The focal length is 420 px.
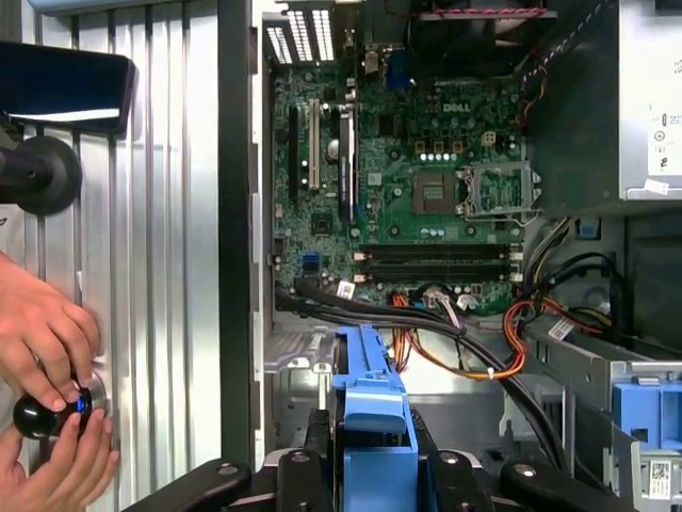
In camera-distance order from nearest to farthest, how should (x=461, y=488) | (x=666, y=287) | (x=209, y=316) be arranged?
(x=461, y=488) < (x=666, y=287) < (x=209, y=316)

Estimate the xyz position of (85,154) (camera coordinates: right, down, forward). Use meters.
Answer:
(-0.271, -0.113, 0.443)

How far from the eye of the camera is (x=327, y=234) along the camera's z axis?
41.7cm

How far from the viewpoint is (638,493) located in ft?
0.79

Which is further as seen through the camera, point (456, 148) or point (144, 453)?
point (144, 453)

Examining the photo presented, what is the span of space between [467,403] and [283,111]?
0.35 metres

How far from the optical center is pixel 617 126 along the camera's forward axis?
0.27m

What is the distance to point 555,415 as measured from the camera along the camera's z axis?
1.341 feet

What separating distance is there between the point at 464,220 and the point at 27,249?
0.46 m

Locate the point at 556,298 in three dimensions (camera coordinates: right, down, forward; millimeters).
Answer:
(216, 37, 420)

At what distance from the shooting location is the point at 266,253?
39.9cm

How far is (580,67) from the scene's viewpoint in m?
0.32

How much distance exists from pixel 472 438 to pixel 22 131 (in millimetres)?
576

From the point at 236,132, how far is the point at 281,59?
17.5cm

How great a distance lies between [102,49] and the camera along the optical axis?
441 mm

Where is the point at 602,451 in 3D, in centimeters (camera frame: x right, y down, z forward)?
(17.4, 12.7, 27.6)

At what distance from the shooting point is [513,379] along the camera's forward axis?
0.33 m

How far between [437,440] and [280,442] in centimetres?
16.2

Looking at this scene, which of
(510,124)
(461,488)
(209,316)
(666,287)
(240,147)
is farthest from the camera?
(209,316)

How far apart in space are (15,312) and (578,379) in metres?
0.49

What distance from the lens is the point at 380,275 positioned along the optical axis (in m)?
0.41

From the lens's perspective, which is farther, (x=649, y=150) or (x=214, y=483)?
(x=649, y=150)

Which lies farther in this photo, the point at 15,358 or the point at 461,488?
the point at 15,358
